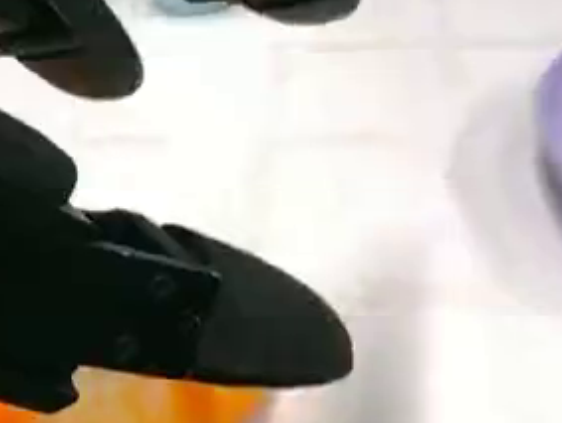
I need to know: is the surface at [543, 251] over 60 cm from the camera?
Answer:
No
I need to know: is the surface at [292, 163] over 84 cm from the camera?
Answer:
No
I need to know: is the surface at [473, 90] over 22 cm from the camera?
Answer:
Yes
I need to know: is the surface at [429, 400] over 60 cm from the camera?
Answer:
No
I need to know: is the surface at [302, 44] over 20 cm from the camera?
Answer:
Yes
